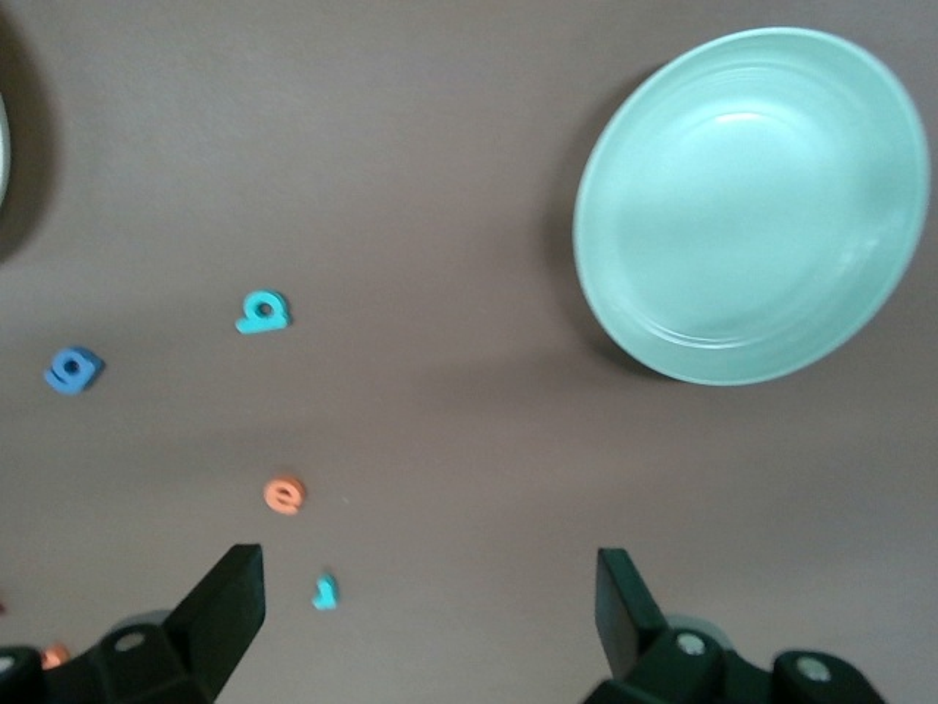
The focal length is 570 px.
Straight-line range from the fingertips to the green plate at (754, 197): 0.292 m.
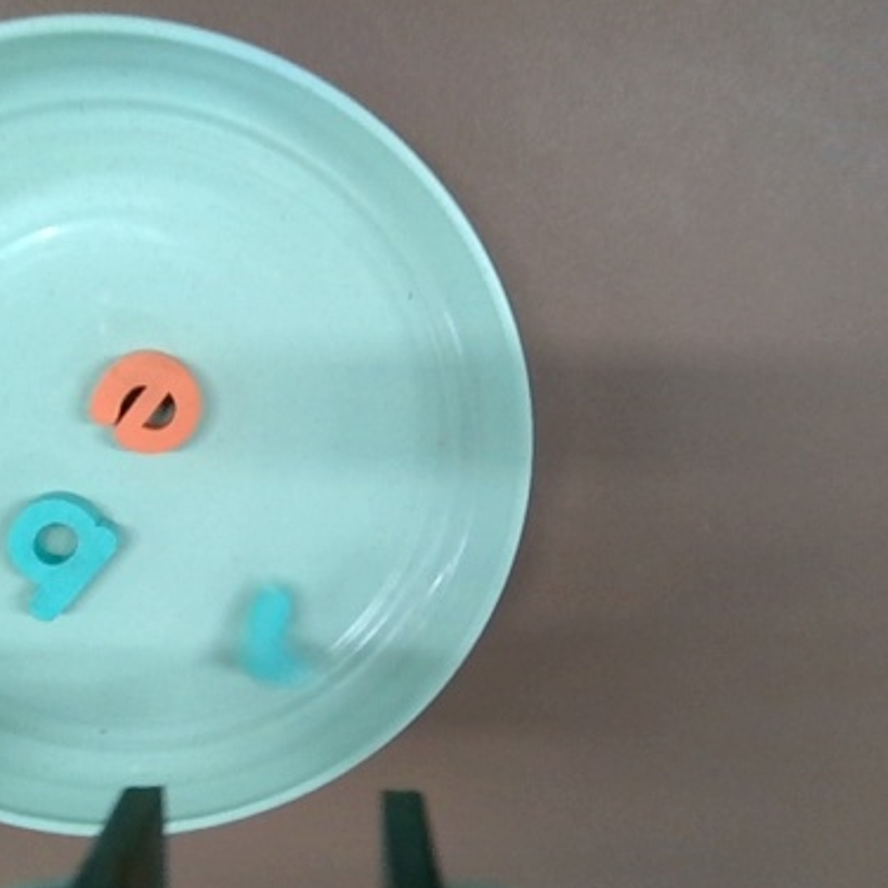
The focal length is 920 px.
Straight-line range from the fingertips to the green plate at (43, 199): 0.153 m.
